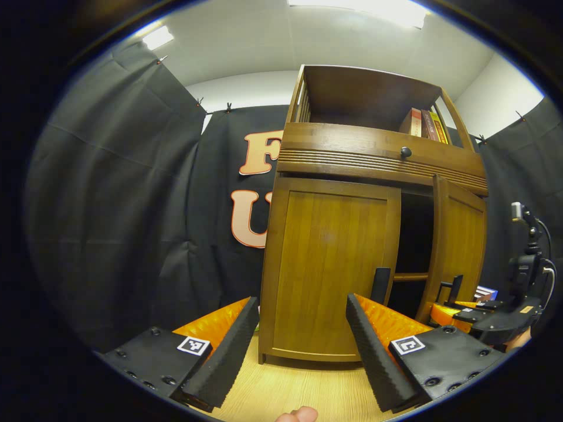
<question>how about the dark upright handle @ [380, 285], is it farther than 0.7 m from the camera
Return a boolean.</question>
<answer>False</answer>
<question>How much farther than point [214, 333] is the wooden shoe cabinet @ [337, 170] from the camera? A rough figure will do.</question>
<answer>Approximately 0.30 m.</answer>
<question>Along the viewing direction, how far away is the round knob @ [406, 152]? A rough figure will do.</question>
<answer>Approximately 0.33 m.</answer>
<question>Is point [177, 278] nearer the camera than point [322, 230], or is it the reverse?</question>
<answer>Point [322, 230].</answer>
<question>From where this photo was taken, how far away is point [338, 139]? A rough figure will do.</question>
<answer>Approximately 0.40 m.</answer>
